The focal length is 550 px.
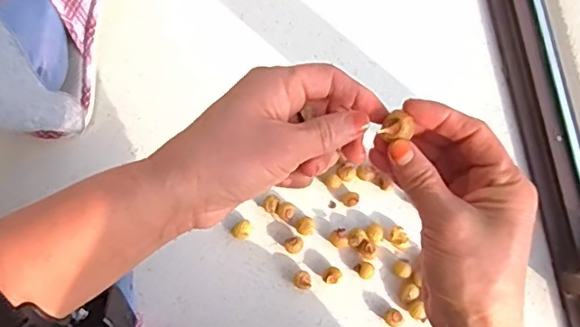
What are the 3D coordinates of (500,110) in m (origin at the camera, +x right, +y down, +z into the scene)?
(0.237, -0.059, 0.619)

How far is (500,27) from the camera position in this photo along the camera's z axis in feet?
2.102

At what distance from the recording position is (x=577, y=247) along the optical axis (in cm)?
56.0

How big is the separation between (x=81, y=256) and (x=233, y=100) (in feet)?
0.371

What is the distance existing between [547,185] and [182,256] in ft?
1.292

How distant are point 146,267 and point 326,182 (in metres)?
0.212

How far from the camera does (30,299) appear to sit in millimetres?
278

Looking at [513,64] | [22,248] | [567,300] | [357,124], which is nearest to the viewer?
[22,248]

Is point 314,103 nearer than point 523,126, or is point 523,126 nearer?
point 314,103

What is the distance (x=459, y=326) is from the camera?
0.291 meters

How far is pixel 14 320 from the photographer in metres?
0.277

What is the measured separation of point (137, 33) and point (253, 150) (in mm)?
415

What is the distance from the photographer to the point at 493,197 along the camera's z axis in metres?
0.299

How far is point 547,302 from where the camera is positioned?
0.565m

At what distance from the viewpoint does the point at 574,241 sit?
0.563 meters

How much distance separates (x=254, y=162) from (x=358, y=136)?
0.069 m

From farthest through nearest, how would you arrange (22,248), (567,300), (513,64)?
(513,64), (567,300), (22,248)

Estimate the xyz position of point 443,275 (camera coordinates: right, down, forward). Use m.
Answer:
(0.080, 0.058, 0.289)

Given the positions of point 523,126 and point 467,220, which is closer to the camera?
point 467,220

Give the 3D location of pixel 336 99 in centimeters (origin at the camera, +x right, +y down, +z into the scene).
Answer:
(2.8, -3.8, 32.9)

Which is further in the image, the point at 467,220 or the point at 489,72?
the point at 489,72

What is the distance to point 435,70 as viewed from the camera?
0.661m

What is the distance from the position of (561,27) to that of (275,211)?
41.0 centimetres
